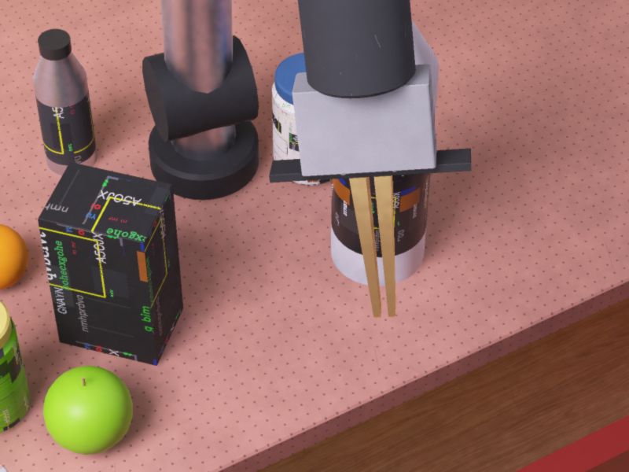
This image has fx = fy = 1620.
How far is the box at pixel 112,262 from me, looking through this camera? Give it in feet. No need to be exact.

4

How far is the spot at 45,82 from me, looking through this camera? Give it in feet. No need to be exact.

5

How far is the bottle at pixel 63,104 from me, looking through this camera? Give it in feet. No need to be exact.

5

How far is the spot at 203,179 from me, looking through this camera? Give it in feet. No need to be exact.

5

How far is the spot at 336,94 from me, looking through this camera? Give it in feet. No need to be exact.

3

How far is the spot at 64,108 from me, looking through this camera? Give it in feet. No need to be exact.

5

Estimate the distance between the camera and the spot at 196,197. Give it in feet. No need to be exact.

5

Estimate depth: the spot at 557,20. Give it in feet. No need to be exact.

6

